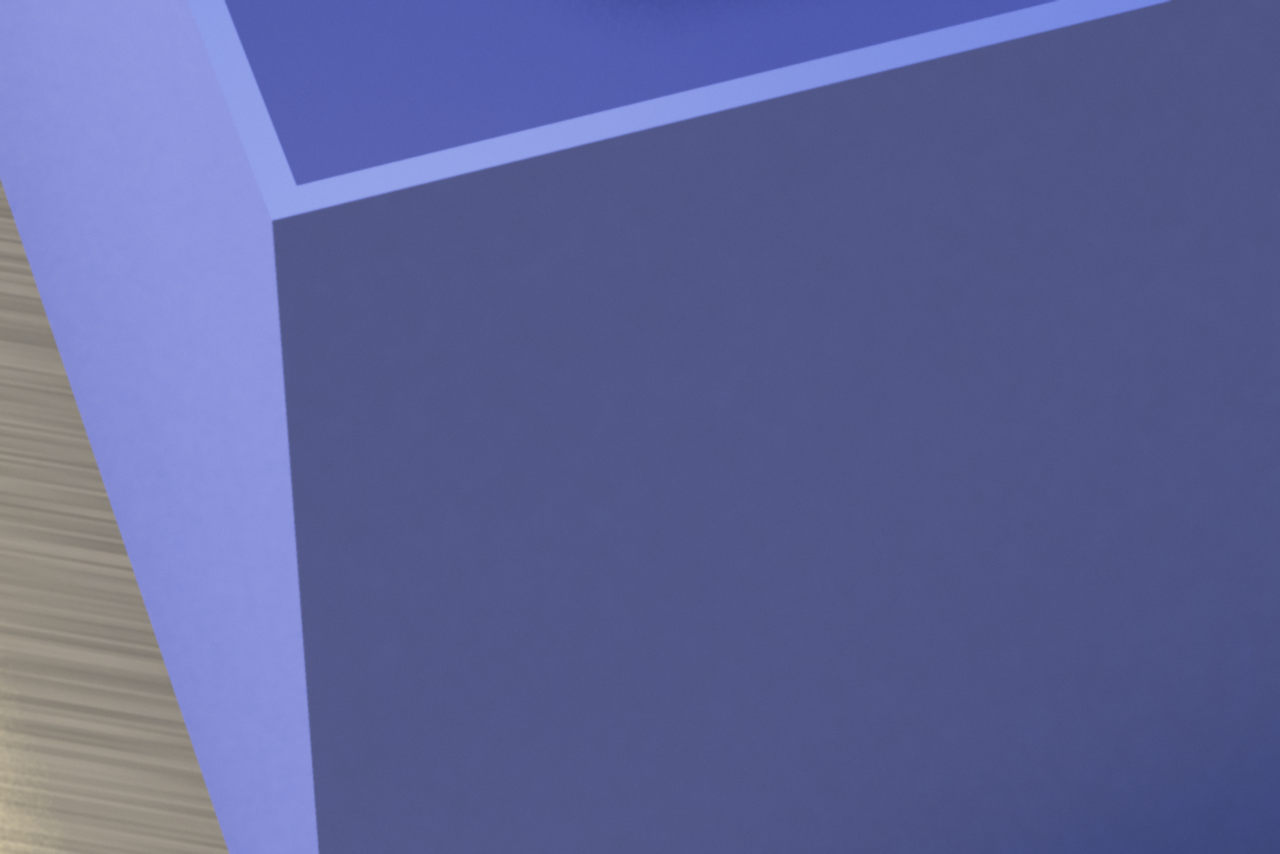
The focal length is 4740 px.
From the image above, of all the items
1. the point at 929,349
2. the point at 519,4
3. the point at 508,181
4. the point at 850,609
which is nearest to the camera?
the point at 508,181

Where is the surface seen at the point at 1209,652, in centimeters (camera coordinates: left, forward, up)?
(-8.0, 66.8, -3.2)

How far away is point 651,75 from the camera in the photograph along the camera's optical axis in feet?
2.751

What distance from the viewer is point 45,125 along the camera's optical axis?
734mm

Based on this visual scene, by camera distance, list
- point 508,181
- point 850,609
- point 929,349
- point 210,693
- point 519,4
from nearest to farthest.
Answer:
point 508,181 < point 929,349 < point 850,609 < point 210,693 < point 519,4

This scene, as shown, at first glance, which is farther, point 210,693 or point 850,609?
point 210,693

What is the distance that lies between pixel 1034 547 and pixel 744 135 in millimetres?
107

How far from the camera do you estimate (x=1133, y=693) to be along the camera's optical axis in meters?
0.669

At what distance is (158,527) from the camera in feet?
2.367

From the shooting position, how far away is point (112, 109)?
647 millimetres

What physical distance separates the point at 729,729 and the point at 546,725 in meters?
0.029

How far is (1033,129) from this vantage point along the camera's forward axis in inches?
22.18

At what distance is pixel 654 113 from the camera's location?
54.1cm

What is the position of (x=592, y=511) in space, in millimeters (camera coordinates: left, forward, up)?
(6, 593, -11)

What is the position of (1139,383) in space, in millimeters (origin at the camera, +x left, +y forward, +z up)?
(-64, 611, 6)

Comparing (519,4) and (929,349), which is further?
(519,4)

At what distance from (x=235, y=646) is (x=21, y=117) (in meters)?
0.137

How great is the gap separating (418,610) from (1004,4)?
28.7cm

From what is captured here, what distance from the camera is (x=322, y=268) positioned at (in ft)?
1.771

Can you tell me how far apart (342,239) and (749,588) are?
10.3cm

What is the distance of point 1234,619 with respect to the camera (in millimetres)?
663

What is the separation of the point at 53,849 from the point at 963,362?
21.0cm
